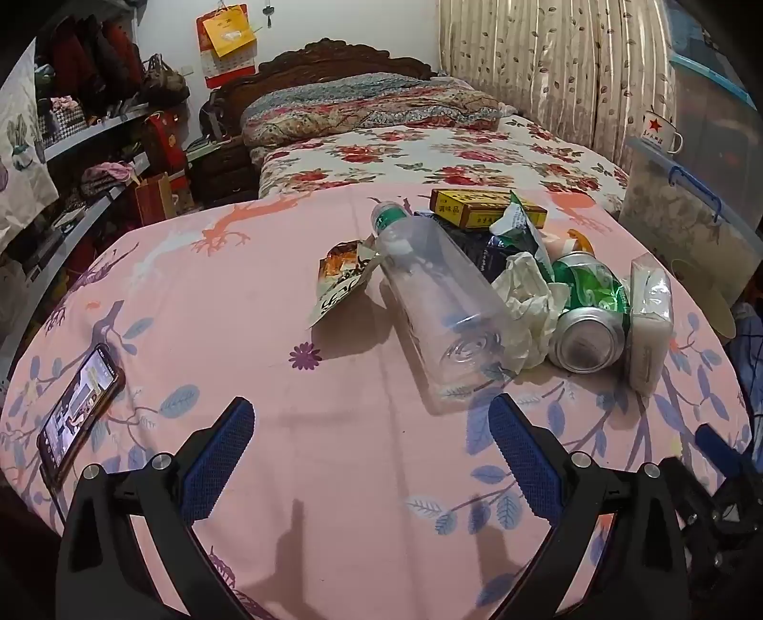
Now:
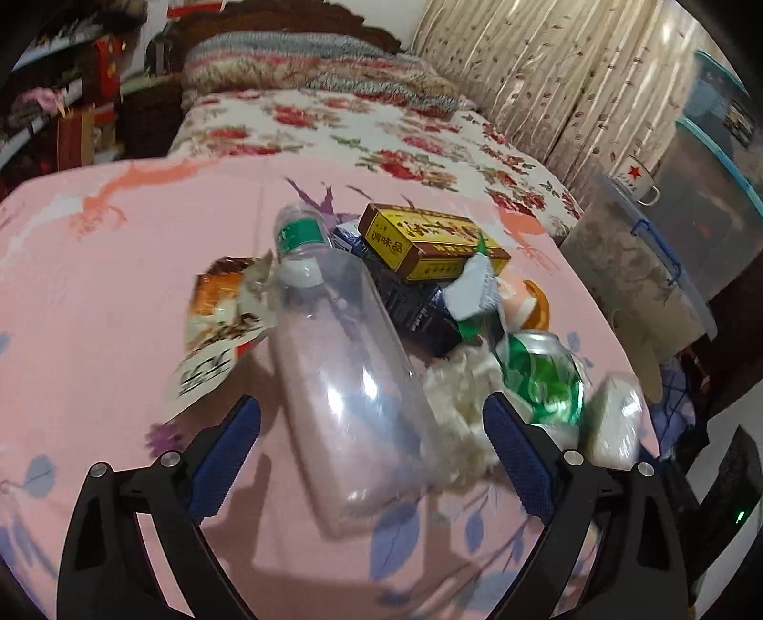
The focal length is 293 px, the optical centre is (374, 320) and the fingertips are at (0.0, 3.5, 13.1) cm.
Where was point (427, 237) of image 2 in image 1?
[474, 200]
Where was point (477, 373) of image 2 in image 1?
[518, 262]
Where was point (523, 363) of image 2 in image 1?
[568, 276]
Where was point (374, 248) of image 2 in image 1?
[443, 217]
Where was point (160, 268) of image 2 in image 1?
[287, 261]
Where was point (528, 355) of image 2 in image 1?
[570, 269]
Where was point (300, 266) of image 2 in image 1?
[395, 232]
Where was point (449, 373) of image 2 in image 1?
[504, 275]
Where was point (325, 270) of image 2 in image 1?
[412, 231]
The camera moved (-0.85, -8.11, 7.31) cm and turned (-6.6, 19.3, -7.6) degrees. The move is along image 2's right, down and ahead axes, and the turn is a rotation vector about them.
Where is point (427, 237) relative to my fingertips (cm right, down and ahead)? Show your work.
Same point in image 1: (474, 200)
Lens distortion: too large to triangulate
Estimated depth ≈ 18.3 cm
Right of the camera ≈ 3.4 cm
Down from the camera ≈ -5.4 cm
From the fingertips = (right, down, depth) − fingertips = (3.4, -5.4, 18.3) − (0.0, 3.5, 13.1) = (3.4, -8.9, 5.2) cm
Between the fingers? no
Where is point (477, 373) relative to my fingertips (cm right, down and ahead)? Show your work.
Same point in image 1: (518, 262)
Lens distortion: noticeable, but triangulation still works here
Corrected for the turn = (518, 262) rotated by (6.6, -19.3, 7.6) degrees = (419, 246)
Shift in y = 246 − 373 = -127 px
Pixels from centre = 246 − 320 = -74 px
Depth = (focal length × move down − pixels from centre × move ahead) ÷ shift = (293 × (-8.11) − (-74) × 7.31) ÷ (-127) = (-2376.23 − (-540.94)) ÷ (-127) = -1835.29 ÷ (-127) = 14.5 cm
Right of the camera ≈ 5.4 cm
Down from the camera ≈ 2.7 cm
From the fingertips = (right, down, depth) − fingertips = (5.4, 2.7, 14.5) − (0.0, 3.5, 13.1) = (5.4, -0.8, 1.4) cm
Between the fingers? no
